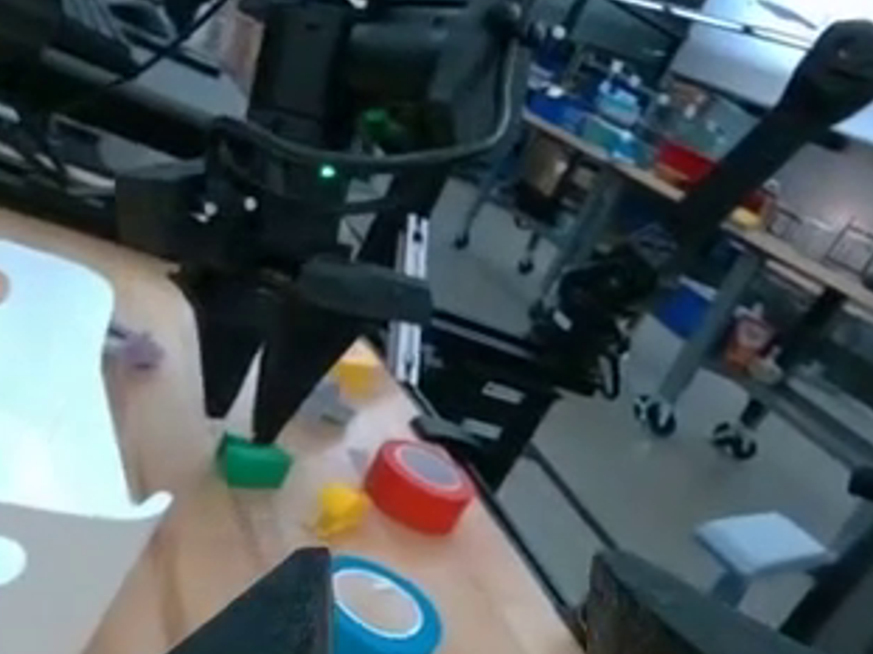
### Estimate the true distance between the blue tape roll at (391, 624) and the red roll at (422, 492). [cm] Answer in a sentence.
The estimated distance from the red roll at (422, 492) to the blue tape roll at (391, 624) is 14.1 centimetres.

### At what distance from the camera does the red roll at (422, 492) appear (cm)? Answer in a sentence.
The estimated depth of the red roll at (422, 492) from the camera is 51.2 centimetres.

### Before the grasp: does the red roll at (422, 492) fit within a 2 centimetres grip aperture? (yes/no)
No

